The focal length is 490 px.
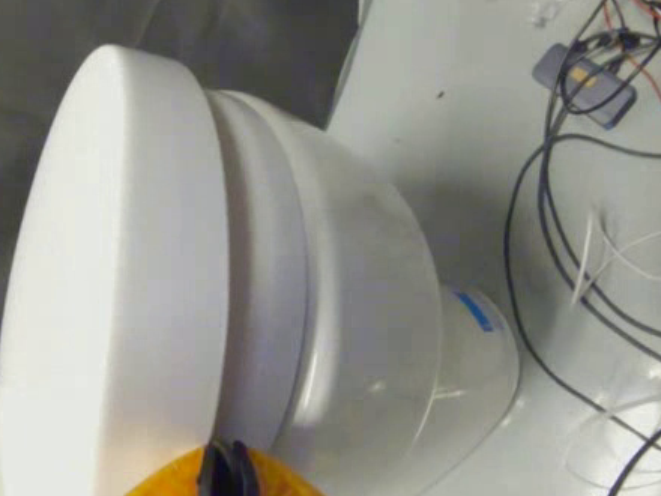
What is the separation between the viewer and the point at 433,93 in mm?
595

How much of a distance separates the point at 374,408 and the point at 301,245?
7.1 centimetres

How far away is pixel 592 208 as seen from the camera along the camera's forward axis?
1.336 feet

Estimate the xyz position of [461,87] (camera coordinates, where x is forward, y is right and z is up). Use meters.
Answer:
(0.562, 0.168, 0.221)

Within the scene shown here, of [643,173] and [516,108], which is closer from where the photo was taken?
[643,173]

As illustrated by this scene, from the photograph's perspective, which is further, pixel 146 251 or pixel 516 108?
pixel 516 108

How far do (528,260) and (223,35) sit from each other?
0.555 m

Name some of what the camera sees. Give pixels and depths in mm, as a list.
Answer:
- bowl (377, 304): 170 mm
- pale floor (445, 93): 581 mm
- seat (262, 259): 150 mm

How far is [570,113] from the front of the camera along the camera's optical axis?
44.3 centimetres

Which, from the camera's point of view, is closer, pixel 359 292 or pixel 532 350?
pixel 359 292

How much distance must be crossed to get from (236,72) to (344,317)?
65.3cm

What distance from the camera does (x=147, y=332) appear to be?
12.3 centimetres

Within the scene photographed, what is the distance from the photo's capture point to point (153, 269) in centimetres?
12.8

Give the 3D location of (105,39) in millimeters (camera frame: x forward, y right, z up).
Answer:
(565, -290, 332)

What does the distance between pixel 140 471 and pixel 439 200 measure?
479 mm

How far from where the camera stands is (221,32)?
0.664 m

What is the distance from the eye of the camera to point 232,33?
0.675m

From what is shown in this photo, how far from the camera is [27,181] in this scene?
559 mm
